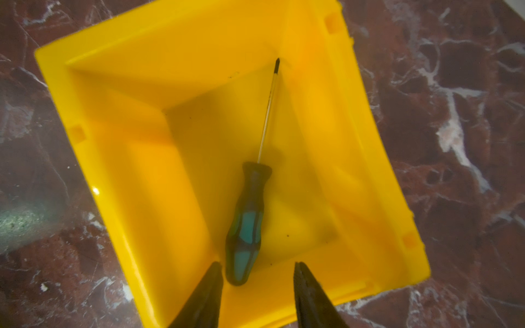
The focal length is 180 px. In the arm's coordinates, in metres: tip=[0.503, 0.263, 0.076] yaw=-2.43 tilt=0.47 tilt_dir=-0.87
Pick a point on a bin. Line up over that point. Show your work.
Bin: at (114, 93)
Spot straight below the gripper: (259, 243)
Error right in the image ≈ -0.078 m
Error up in the image ≈ 0.086 m
Image right, in the arm's axes = (cos(yaw), sin(yaw)) = (cos(-2.43), sin(-2.43)) = (-0.757, -0.653)
Image up, in the arm's axes = (-sin(yaw), cos(yaw)) = (0.653, -0.757)
Move = error right · image right + error up · image up = -0.078 · (-0.757, -0.653) + 0.086 · (0.653, -0.757) = (0.115, -0.014) m
Goal = tip + move = (0.503, 0.263) + (0.115, -0.014) = (0.618, 0.249) m
Length of the move = √(0.115² + (-0.014)²) = 0.116 m
Lined up already (within 0.02 m)? 0.116 ≥ 0.02, so no
